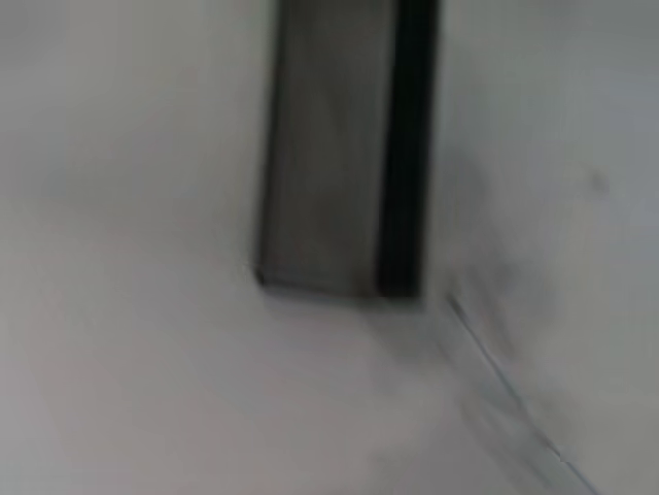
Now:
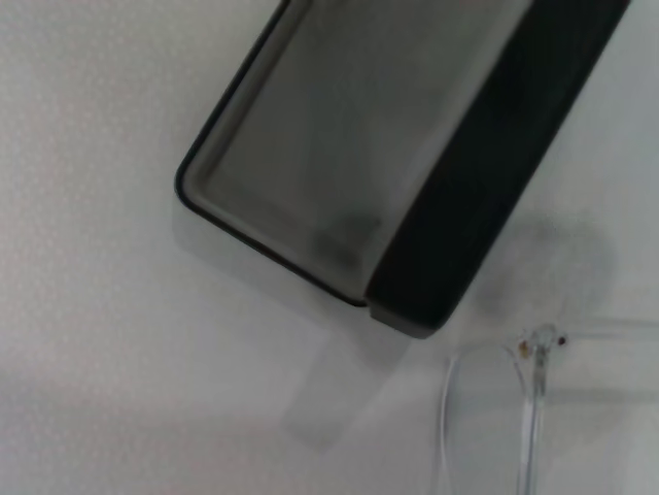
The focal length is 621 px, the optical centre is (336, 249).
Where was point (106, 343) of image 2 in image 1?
[227, 347]
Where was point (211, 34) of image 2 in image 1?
[213, 149]
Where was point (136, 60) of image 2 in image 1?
[178, 182]
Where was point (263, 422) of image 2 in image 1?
[333, 360]
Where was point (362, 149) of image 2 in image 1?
[325, 177]
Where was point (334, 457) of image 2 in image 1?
[384, 365]
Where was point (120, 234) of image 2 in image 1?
[209, 283]
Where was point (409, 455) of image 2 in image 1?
[429, 347]
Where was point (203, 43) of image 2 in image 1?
[210, 157]
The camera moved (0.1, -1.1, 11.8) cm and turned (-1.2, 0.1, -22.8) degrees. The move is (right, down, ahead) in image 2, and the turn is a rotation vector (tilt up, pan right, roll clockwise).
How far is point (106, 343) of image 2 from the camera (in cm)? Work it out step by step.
Same point in image 1: (227, 347)
Lens distortion: small
With the camera's turn undone = (227, 347) rotated by (1.2, -0.1, 22.8) degrees = (199, 284)
Parallax in x = 199 − 106 = 93 px
Pixels from centre = 199 − 336 = -137 px
Depth = (focal length × move right − pixels from centre × move ahead) / parallax = (621 × 0.1 − (-137) × 11.8) / 93 = (62.1 − (-1616.6)) / 93 = 1678.7 / 93 = 18.1 cm
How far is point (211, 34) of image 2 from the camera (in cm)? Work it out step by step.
Same point in image 1: (213, 149)
Lens distortion: small
With the camera's turn undone = (213, 149) rotated by (1.2, -0.1, 22.8) degrees = (263, 96)
Parallax in y = 96 − 34 = 62 px
Pixels from centre = 96 − 249 = -153 px
Depth = (focal length × move down − pixels from centre × move ahead) / parallax = (621 × (-1.1) − (-153) × 11.8) / 62 = (-683.1 − (-1805.4)) / 62 = 1122.3 / 62 = 18.1 cm
